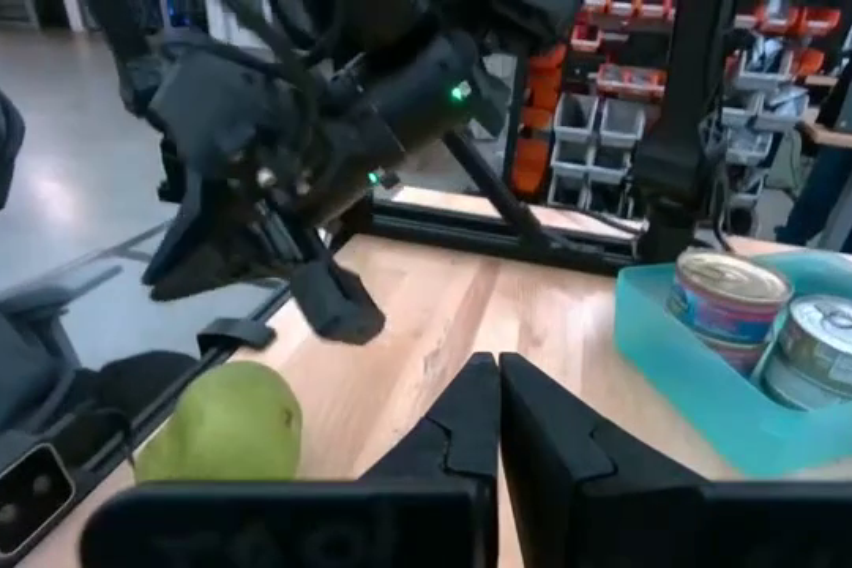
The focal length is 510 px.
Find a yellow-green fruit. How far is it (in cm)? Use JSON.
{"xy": [229, 436], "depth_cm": 26.4}
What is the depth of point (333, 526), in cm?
3.5
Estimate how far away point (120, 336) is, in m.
1.745
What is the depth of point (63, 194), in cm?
274.8
